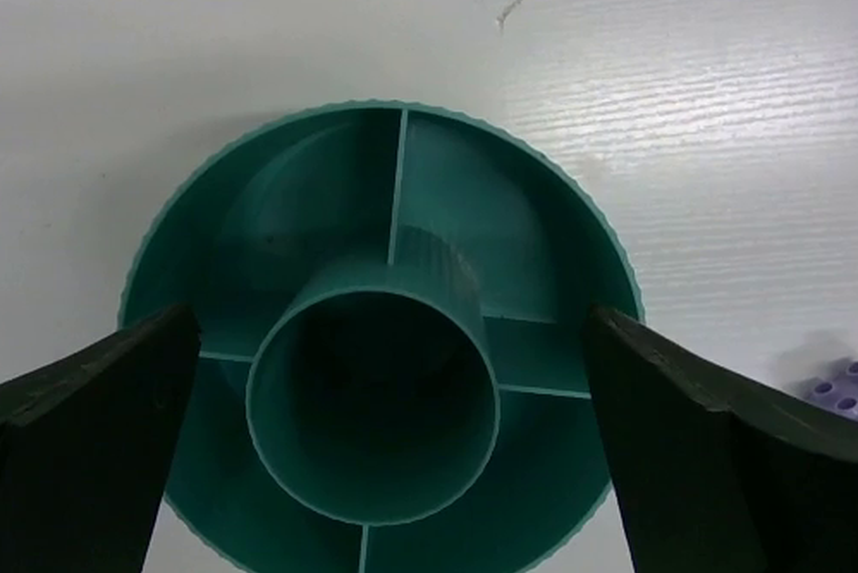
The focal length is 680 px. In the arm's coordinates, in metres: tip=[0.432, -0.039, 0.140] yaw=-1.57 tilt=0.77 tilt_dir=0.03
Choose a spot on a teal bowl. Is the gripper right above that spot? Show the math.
Teal bowl: at (389, 269)
Spot straight below the gripper: (408, 250)
Error right in the picture ≈ -0.001 m
Error up in the picture ≈ 0.008 m, ignoring height (the point only appears below the landing spot because of the viewpoint)
Picture right, in the arm's axes = (cos(yaw), sin(yaw)) = (cos(-1.57), sin(-1.57)) = (0.001, -1.000)
Picture up, in the arm's axes = (-sin(yaw), cos(yaw)) = (1.000, 0.001)
Move = error right * picture right + error up * picture up = -0.001 * (0.001, -1.000) + 0.008 * (1.000, 0.001) = (0.008, 0.001) m
New position = tip + move = (0.432, -0.039) + (0.008, 0.001) = (0.440, -0.038) m
Distance to move = sqrt(0.008^2 + 0.001^2) = 0.008 m
Lined up (within 0.02 m)? 0.008 < 0.02, so yes
